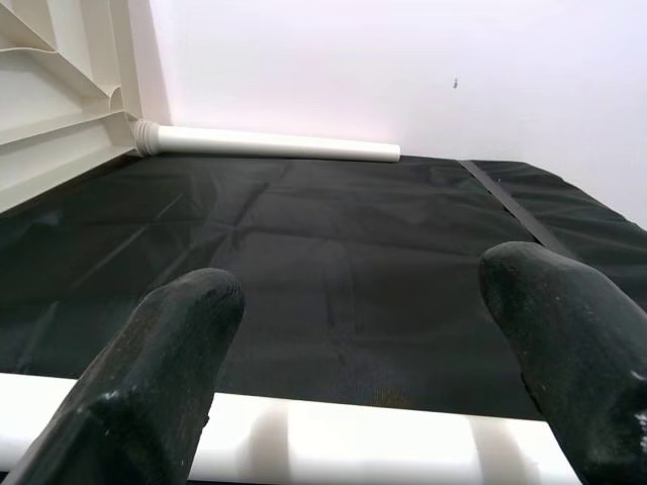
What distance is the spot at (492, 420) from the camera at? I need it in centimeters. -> 15.6 cm
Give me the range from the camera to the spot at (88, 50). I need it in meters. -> 0.451 m
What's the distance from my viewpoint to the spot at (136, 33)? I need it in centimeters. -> 53.8 cm
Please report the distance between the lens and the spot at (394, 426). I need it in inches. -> 6.0 in
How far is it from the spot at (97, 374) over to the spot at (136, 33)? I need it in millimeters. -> 597 mm
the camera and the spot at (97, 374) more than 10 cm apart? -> No
